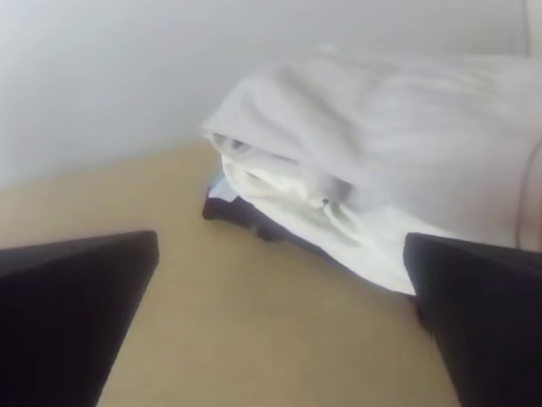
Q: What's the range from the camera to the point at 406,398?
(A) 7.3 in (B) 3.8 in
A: A
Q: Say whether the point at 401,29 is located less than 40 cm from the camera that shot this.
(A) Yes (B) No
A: B
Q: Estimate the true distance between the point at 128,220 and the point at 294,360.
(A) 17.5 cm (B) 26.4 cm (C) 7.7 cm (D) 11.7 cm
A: B
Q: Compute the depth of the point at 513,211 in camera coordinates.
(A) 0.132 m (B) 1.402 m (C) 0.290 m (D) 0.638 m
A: A
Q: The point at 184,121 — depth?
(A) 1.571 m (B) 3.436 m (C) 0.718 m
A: C
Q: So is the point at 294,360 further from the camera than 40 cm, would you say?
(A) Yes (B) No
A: B
